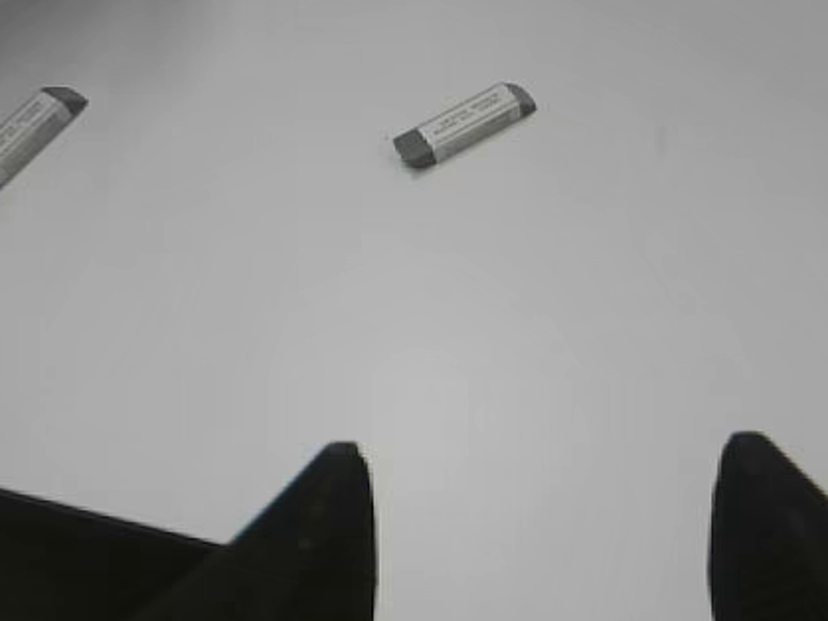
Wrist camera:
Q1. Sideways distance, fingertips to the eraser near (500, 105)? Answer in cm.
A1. left 1.3

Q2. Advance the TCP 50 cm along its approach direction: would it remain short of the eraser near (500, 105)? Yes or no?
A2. No.

